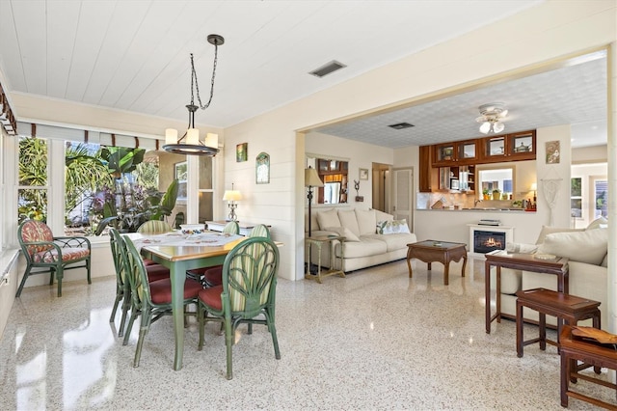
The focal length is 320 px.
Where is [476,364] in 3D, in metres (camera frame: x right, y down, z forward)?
(1.26, 1.19, 2.36)

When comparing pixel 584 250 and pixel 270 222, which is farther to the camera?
pixel 270 222

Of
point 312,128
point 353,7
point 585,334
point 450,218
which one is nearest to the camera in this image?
point 585,334

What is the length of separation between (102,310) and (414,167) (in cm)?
684

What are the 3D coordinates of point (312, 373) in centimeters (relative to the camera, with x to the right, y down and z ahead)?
(3, 119, 222)

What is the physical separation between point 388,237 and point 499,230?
2.28m

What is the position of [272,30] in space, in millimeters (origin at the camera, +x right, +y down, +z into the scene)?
(-314, -1522, 2742)

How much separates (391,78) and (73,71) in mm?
3553

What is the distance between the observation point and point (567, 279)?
2.76 metres

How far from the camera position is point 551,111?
4.84 metres

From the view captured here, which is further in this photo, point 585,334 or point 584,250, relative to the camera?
point 584,250

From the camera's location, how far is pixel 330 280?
4.83m

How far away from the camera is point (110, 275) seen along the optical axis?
4.95 m

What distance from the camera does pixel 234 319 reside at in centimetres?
237

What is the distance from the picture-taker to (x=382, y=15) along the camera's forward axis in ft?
8.30

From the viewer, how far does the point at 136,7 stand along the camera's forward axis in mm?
2414

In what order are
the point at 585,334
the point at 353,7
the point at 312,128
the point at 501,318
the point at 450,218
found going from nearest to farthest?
the point at 585,334, the point at 353,7, the point at 501,318, the point at 312,128, the point at 450,218

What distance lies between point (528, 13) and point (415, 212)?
5.70 meters

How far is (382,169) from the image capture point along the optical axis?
28.9 feet

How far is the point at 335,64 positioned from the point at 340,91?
1.80 feet

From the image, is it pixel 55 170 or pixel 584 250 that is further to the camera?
pixel 55 170

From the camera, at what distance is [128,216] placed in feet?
18.0

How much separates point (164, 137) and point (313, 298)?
3801 millimetres
